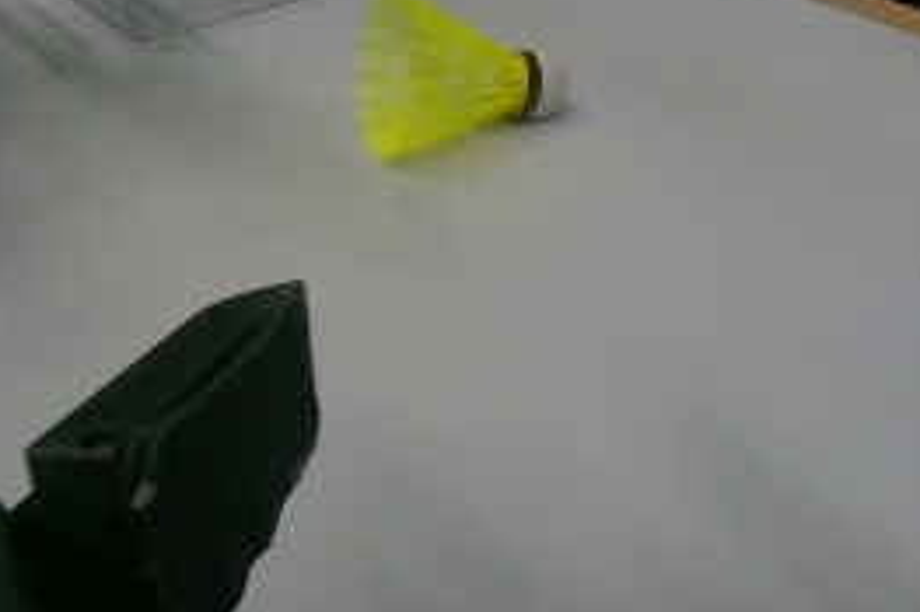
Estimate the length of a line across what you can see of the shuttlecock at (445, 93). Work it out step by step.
Physical size ≈ 5.1 cm
Edges: (418, 152), (475, 32)
Size in pixels = √((475 − 418)² + (152 − 32)²) = 133 px
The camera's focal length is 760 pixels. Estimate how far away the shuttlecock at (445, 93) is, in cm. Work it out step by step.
Distance = focal length × physical size ÷ size in pixels = 760 × 5.1 ÷ 133 = 29.1 cm
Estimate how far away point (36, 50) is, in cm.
35.1
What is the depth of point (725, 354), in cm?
22.5
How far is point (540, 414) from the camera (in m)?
0.20
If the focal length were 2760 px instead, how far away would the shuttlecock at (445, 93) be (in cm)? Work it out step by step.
Distance = focal length × physical size ÷ size in pixels = 2760 × 5.1 ÷ 133 = 105.8 cm
